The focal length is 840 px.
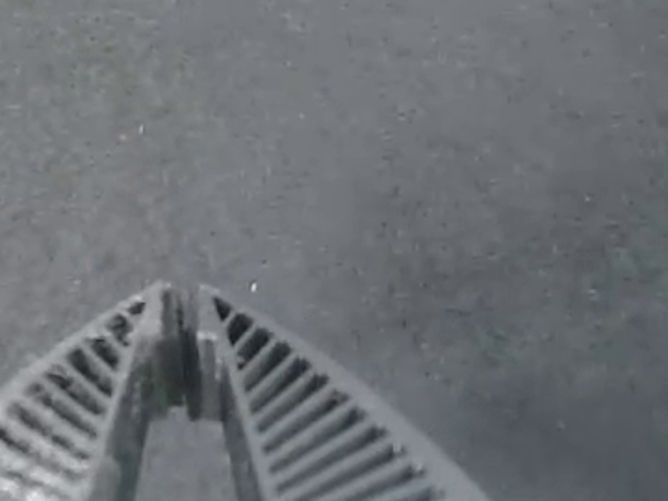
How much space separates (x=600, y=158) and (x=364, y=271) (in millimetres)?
55

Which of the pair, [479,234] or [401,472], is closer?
[401,472]

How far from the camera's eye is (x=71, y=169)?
0.640ft

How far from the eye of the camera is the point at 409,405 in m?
0.173

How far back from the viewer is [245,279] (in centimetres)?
18.4

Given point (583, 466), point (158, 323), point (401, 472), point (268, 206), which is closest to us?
point (401, 472)

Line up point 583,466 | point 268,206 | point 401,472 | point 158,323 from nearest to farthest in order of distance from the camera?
point 401,472, point 158,323, point 583,466, point 268,206

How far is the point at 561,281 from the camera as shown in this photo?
177mm

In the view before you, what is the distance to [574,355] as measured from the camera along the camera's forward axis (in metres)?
0.173

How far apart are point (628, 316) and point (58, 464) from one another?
4.74 inches

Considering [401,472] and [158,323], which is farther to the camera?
[158,323]

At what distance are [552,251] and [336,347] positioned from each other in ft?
0.158

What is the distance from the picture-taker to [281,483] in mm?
94

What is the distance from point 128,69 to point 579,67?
0.342 ft

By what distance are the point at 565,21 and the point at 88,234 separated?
0.388 feet

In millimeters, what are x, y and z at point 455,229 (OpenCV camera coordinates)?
(26, -5, 182)

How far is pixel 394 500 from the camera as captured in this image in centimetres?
9.1

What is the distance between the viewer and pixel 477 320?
0.578ft

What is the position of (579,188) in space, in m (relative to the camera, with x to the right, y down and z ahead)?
(0.051, -0.013, 0.182)

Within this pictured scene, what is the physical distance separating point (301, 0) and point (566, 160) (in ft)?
0.237

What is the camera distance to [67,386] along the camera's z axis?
106 mm

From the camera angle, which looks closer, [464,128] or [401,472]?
[401,472]

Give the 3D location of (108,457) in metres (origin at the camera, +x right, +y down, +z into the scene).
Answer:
(-0.026, 0.024, 0.096)
